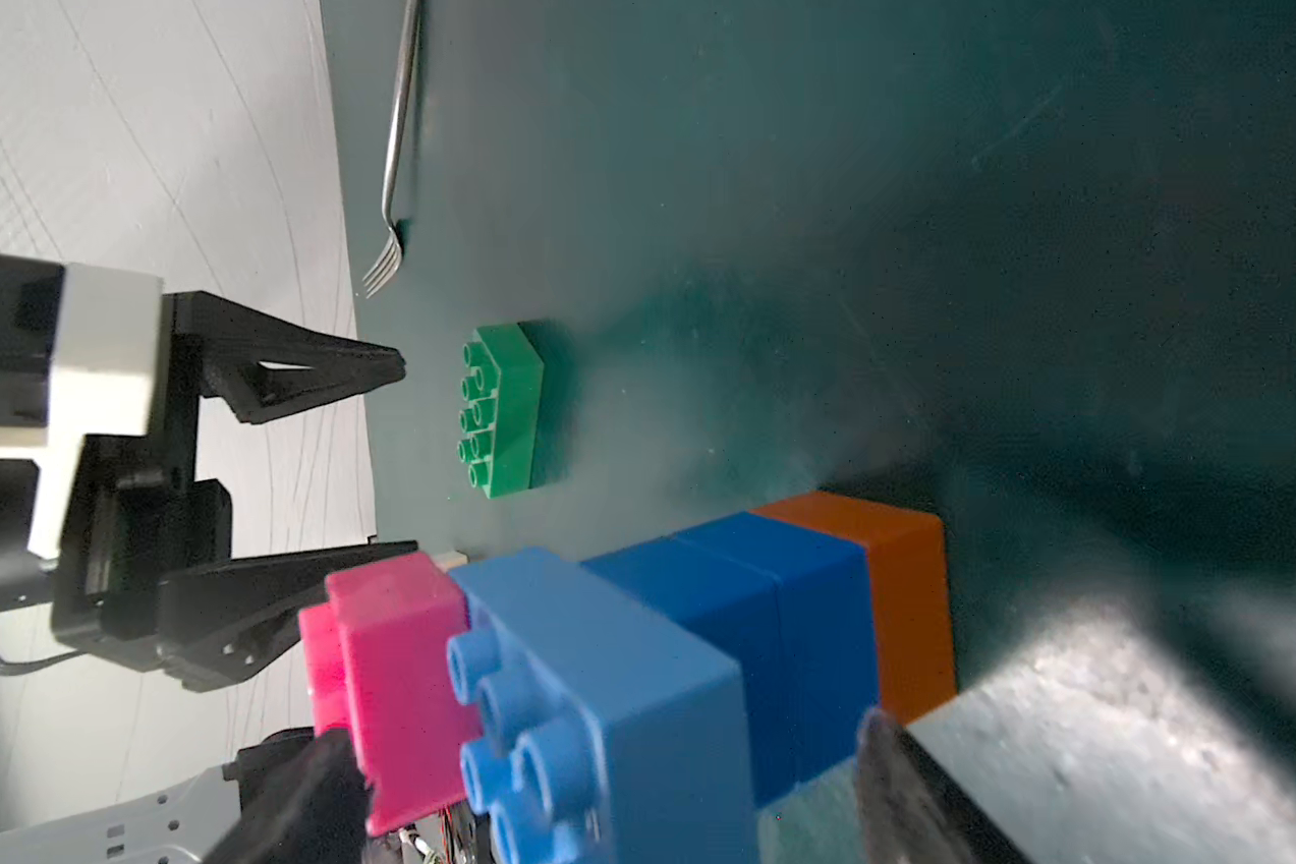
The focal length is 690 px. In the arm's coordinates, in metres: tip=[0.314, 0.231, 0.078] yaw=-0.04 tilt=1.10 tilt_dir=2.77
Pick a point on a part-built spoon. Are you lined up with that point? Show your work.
Part-built spoon: pixel (796, 626)
Spot straight below the gripper: (739, 714)
Error right in the picture ≈ 0.002 m
Error up in the picture ≈ 0.013 m
Picture right, in the arm's axes = (cos(yaw), sin(yaw)) = (cos(-0.04), sin(-0.04)) = (0.999, -0.040)
Picture up, in the arm's axes = (-sin(yaw), cos(yaw)) = (0.040, 0.999)
Move = error right · picture right + error up · picture up = 0.002 · (0.999, -0.040) + 0.013 · (0.040, 0.999) = (0.003, 0.013) m
New position = tip + move = (0.314, 0.231) + (0.003, 0.013) = (0.317, 0.244) m
Distance to move = √(0.003² + 0.013²) = 0.013 m
Lined up (within 0.02 m)? 0.013 < 0.02, so yes
